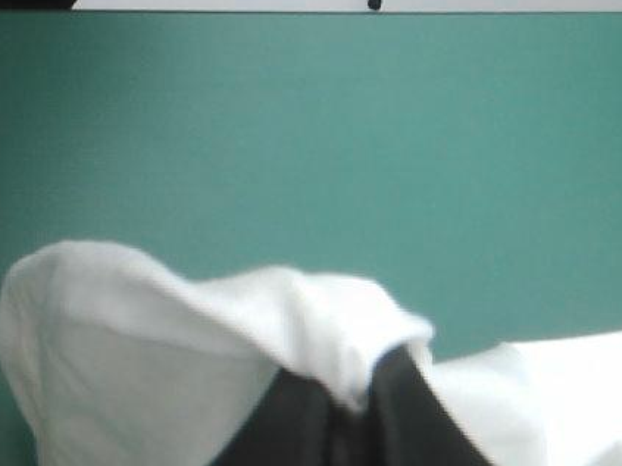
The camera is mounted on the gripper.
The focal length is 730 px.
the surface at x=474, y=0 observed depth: 1554 mm
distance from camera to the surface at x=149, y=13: 413 mm
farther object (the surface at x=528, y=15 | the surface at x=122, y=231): the surface at x=528, y=15
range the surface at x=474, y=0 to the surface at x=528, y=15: 1116 mm
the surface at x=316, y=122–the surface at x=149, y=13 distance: 113 mm
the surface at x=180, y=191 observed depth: 372 mm
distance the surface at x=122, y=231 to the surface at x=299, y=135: 113 mm
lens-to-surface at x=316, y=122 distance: 416 mm
